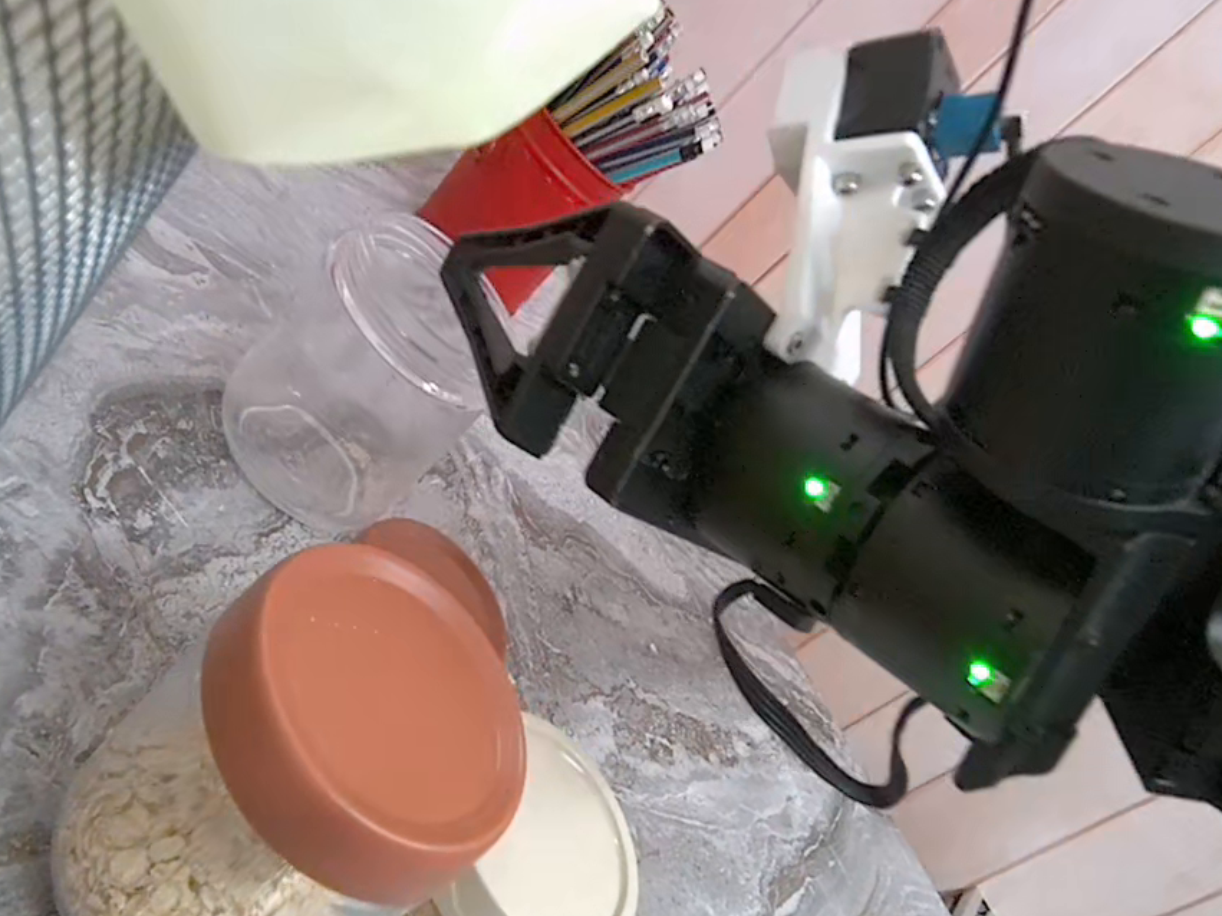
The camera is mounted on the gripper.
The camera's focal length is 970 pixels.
Do you think the terracotta lid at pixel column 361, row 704 is too wide for the gripper fingers if they open to 200 millimetres? (yes/no)

No

Horizontal centring check: should the jar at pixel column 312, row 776 move left or right, with the camera held still?

right

Looking through the camera, how would the jar at pixel column 312, row 776 have to move, left/right, up/down and forward/back, to end up at the terracotta lid at pixel column 361, row 704? Measure in mm. Count right and down and forward as positive.

(+6, -12, +19)

